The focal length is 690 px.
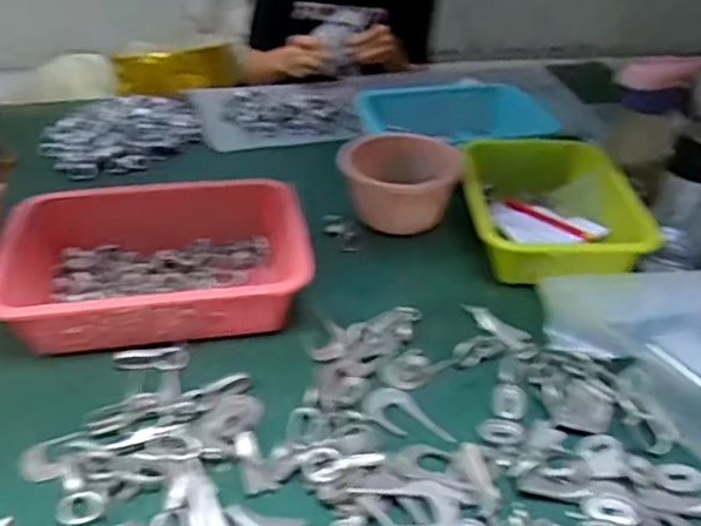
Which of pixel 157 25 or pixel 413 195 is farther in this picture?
pixel 157 25

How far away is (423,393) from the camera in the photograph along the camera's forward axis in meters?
0.647

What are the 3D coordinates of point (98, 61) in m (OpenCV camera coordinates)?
(-0.698, -0.557, 1.933)

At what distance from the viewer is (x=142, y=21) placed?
6.860ft

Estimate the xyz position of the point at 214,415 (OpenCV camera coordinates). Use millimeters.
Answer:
(-121, 135, 621)

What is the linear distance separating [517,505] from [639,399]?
6.80 inches

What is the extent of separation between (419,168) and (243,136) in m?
0.332

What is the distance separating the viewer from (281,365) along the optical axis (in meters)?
0.681

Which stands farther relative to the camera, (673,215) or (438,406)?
(673,215)

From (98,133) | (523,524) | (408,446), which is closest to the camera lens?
(523,524)

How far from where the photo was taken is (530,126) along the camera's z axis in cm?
121.3

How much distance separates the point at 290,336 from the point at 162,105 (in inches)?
25.06

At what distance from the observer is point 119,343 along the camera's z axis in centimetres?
70.0

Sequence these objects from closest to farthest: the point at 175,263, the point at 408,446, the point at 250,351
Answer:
the point at 408,446 < the point at 250,351 < the point at 175,263

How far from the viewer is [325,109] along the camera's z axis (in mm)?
1182

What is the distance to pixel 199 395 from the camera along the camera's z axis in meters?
0.646

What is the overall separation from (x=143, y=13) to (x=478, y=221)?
165.2cm

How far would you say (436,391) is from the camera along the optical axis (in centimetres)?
65.2

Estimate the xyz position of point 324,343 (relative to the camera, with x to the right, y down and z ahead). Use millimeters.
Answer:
(-26, 81, 701)

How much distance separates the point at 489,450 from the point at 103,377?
382 mm

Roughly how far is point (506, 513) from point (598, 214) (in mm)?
488

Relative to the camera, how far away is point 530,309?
776 mm

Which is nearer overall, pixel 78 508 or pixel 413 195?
pixel 78 508
